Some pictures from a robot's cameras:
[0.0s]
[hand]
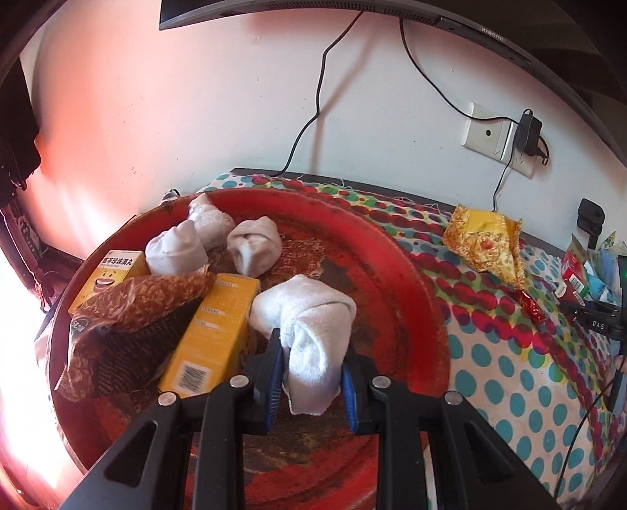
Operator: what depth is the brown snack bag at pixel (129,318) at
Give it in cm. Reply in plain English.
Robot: It's about 9.8 cm away.
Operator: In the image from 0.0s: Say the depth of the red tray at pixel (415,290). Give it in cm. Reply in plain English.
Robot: About 18.5 cm from the camera.
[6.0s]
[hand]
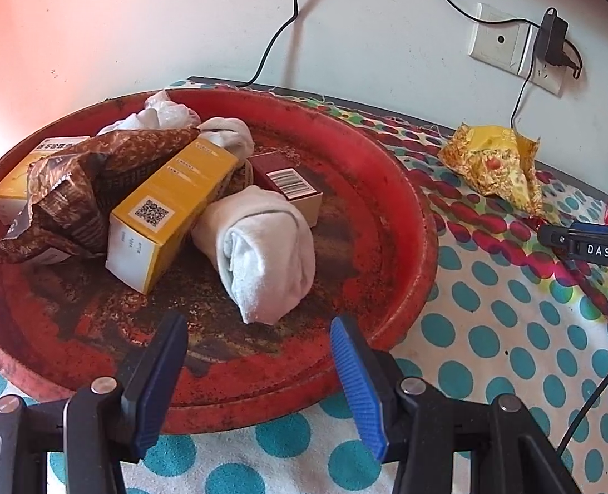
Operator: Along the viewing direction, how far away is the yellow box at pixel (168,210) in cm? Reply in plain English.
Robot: 15.6 cm, roughly.
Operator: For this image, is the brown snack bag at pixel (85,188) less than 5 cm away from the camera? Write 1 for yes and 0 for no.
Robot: 0
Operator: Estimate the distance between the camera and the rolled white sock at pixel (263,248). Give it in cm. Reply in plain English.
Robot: 14.1 cm from the camera.
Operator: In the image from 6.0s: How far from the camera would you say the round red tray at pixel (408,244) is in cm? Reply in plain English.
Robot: Around 22.1 cm.
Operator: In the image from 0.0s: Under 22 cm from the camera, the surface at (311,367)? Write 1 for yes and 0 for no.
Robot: 1
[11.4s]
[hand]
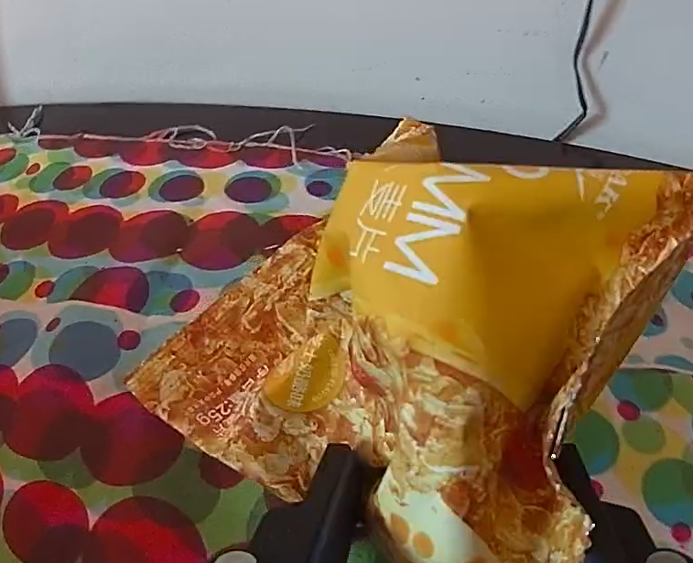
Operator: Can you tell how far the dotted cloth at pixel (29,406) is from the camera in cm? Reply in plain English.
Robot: Its depth is about 15.3 cm.
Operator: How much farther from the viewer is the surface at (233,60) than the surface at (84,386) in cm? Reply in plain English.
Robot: 12.9 cm.
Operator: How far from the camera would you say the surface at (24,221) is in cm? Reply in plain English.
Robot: It's 22.2 cm away.
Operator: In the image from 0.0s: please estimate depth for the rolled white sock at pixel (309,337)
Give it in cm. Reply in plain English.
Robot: It's about 9.4 cm away.
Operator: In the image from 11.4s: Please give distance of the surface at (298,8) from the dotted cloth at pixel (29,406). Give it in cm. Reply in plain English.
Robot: Around 22.1 cm, point to point.
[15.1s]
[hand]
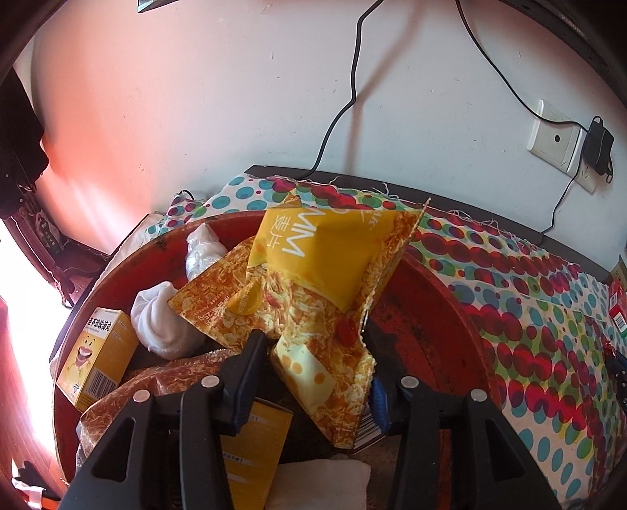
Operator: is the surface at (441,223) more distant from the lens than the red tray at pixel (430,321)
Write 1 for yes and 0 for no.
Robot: 1
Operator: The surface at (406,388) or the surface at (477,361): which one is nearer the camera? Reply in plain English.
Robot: Closer: the surface at (406,388)
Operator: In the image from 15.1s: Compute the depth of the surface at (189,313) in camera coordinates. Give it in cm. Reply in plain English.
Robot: 12.4 cm, roughly.
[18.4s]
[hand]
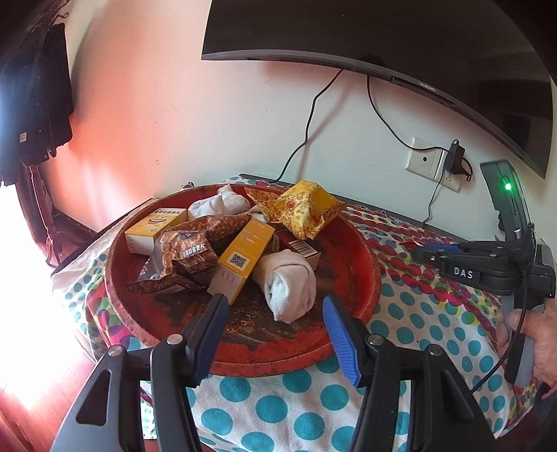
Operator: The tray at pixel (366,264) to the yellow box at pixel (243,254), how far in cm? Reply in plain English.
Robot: The distance is about 15.6 cm.
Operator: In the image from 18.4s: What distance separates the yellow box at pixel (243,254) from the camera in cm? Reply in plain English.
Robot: 19.8 cm.
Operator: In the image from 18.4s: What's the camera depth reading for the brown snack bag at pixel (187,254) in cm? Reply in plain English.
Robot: I'd estimate 16.2 cm.
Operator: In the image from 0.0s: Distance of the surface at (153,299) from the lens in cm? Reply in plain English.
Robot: I'd estimate 11.1 cm.
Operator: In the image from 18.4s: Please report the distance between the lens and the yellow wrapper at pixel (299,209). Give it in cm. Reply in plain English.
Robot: Approximately 26.0 cm.
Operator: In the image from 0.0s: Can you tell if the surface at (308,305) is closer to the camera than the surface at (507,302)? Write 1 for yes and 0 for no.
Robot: 1
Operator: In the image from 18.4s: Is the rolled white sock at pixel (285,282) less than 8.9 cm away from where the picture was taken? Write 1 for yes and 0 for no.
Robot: 0
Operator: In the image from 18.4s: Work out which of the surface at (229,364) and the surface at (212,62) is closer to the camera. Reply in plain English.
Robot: the surface at (229,364)
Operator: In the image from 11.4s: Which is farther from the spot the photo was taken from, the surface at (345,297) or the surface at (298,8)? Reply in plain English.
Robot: Looks like the surface at (298,8).
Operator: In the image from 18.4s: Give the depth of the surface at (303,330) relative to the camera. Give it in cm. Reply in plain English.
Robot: Estimated at 19.6 cm.
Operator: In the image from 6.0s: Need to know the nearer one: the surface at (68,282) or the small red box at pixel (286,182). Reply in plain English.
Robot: The surface at (68,282).
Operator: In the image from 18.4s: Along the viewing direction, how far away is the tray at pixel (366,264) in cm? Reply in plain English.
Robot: It's about 25.3 cm away.
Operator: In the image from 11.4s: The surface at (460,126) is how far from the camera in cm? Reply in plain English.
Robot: Close to 29.7 cm.
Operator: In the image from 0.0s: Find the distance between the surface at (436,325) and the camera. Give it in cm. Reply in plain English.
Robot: It's about 14.8 cm away.
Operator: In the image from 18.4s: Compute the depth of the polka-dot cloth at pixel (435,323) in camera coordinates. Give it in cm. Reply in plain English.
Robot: I'd say 20.7 cm.
